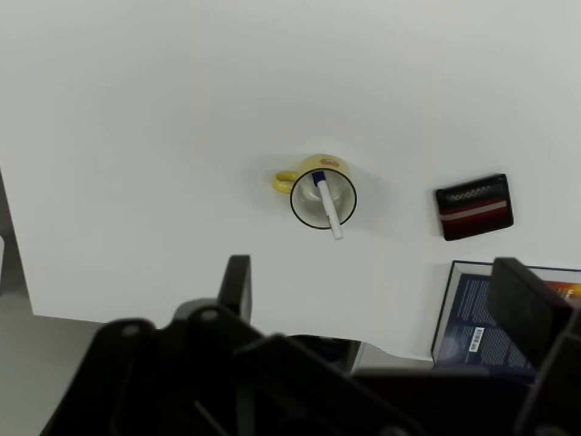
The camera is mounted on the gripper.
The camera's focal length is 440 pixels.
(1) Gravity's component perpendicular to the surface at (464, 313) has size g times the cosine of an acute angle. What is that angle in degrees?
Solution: 2
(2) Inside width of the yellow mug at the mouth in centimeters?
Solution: 9
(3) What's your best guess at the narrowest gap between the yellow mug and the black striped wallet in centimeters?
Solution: 13
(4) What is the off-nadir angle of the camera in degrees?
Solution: 27
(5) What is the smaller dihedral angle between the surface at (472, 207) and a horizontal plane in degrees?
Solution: 10
